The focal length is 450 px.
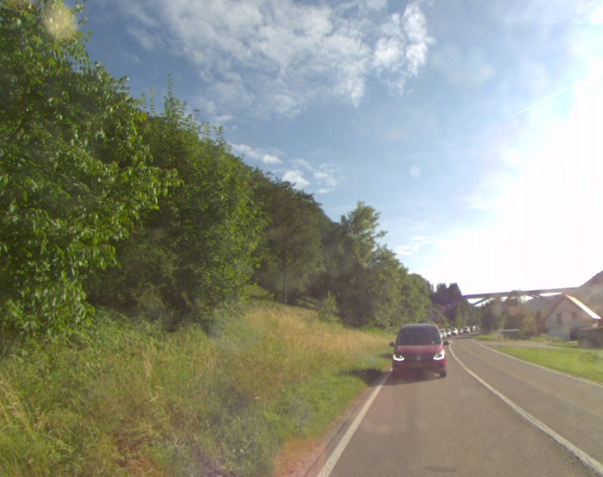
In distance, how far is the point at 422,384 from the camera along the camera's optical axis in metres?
12.6

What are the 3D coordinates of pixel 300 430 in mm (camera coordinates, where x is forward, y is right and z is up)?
(6864, -23, -2989)

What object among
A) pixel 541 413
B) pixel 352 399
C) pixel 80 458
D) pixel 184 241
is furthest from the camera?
pixel 184 241

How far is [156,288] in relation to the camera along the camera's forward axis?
14.3 metres

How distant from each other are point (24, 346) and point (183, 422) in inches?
119

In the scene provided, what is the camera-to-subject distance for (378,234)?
158 ft

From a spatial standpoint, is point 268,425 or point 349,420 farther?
point 349,420

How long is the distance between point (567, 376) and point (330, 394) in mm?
8350

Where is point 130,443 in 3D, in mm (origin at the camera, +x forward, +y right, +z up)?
(5632, -2005, -2464)

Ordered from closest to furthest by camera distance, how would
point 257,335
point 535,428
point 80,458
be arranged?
point 80,458
point 535,428
point 257,335

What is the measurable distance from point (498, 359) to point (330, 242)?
27.6 meters

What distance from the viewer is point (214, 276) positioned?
15.3 meters

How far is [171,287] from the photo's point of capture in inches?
554

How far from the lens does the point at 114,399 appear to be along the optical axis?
6.59 metres

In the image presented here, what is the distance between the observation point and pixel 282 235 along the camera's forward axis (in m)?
64.6

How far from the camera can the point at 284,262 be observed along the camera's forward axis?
235 ft

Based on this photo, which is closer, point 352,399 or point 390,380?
point 352,399

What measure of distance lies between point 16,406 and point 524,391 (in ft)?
32.8

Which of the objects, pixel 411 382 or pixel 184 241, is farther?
pixel 184 241

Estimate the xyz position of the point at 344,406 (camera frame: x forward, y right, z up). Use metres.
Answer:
(9.00, 0.90, -3.46)

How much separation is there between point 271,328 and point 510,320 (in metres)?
61.4

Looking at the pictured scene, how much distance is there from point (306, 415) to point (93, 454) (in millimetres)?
3352

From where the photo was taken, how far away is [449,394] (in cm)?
1027
